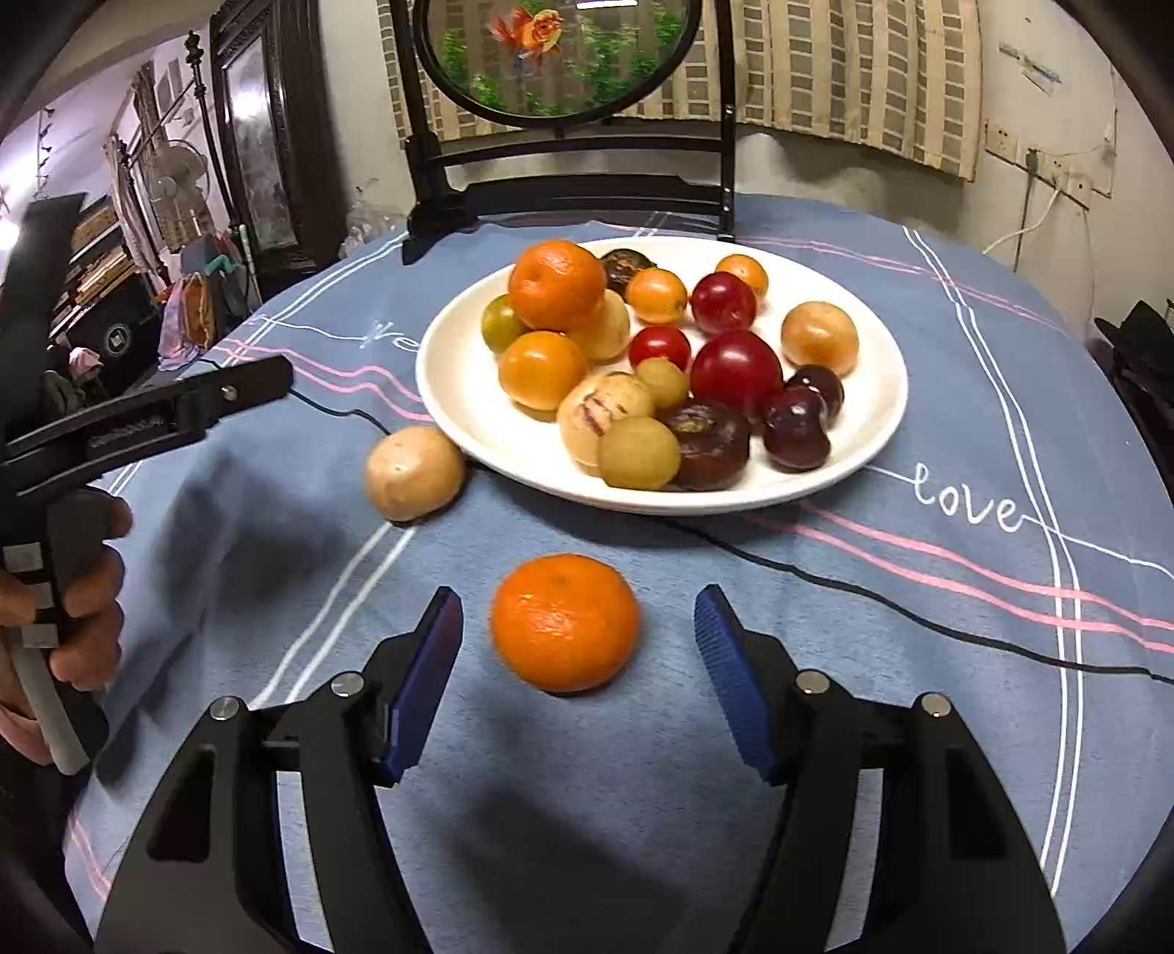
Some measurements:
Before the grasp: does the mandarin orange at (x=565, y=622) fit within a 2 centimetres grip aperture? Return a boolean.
False
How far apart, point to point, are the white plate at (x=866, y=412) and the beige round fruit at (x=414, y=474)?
They're about 20.0 centimetres apart.
